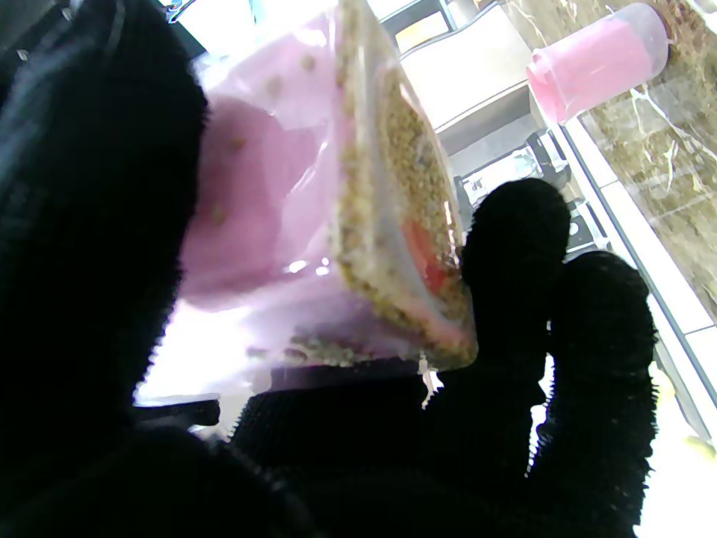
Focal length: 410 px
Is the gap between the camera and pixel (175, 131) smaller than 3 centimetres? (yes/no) No.
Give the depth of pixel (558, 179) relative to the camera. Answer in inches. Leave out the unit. 28
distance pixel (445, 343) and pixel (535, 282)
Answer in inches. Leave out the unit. 1
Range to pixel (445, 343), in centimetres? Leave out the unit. 8
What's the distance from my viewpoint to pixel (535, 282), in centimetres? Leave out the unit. 9
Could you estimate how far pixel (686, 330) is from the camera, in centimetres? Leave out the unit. 51
